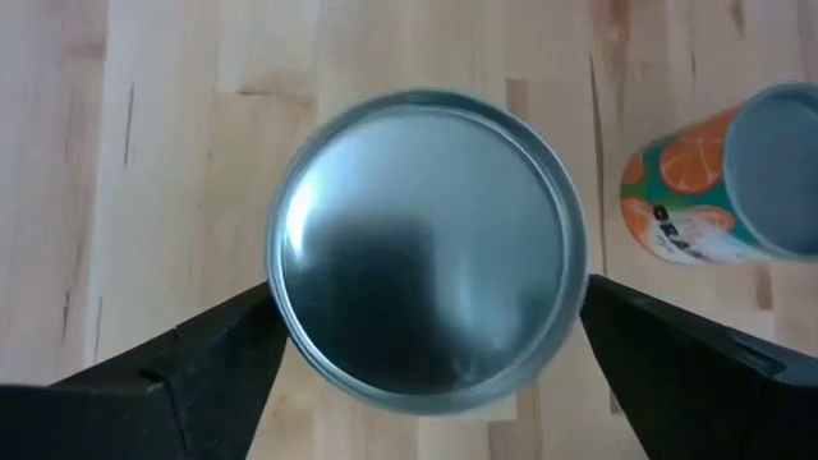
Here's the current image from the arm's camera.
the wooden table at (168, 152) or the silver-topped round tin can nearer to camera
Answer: The silver-topped round tin can.
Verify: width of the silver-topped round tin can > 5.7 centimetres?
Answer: Yep.
